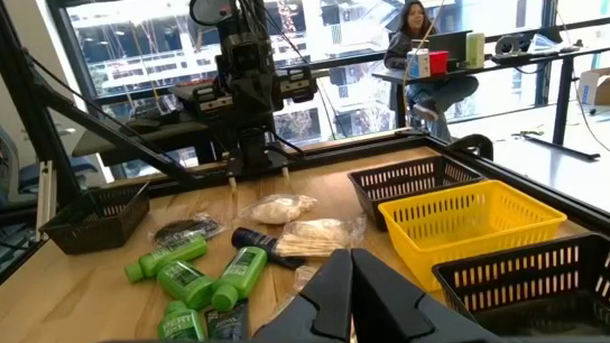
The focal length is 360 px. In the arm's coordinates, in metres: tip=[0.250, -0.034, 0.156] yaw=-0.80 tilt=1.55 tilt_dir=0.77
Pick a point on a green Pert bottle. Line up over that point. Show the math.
Green Pert bottle: at (182, 327)
Spot straight below the gripper: below the image
Offset right in the image ≈ -0.152 m
Offset up in the image ≈ 0.153 m
Image right, in the arm's axes = (cos(yaw), sin(yaw)) = (cos(-0.80), sin(-0.80)) = (0.697, -0.717)
Image up, in the arm's axes = (-sin(yaw), cos(yaw)) = (0.717, 0.697)
Move = offset right × image right + offset up × image up = -0.152 × (0.697, -0.717) + 0.153 × (0.717, 0.697) = (0.004, 0.216) m
Target = tip + move = (0.250, -0.034) + (0.004, 0.216) = (0.254, 0.182) m
Length of the move = √(0.004² + 0.216²) = 0.216 m
Lined up already (within 0.02 m)? 0.216 ≥ 0.02, so no
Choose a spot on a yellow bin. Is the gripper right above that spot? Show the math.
Yellow bin: at (473, 220)
Spot straight below the gripper: below the image
Offset right in the image ≈ 0.154 m
Offset up in the image ≈ 0.304 m
Image right, in the arm's axes = (cos(yaw), sin(yaw)) = (cos(-0.80), sin(-0.80)) = (0.697, -0.717)
Image up, in the arm's axes = (-sin(yaw), cos(yaw)) = (0.717, 0.697)
Move = offset right × image right + offset up × image up = 0.154 × (0.697, -0.717) + 0.304 × (0.717, 0.697) = (0.325, 0.101) m
Target = tip + move = (0.250, -0.034) + (0.325, 0.101) = (0.575, 0.067) m
Length of the move = √(0.325² + 0.101²) = 0.340 m
Lined up (within 0.02 m)? 0.340 ≥ 0.02, so no
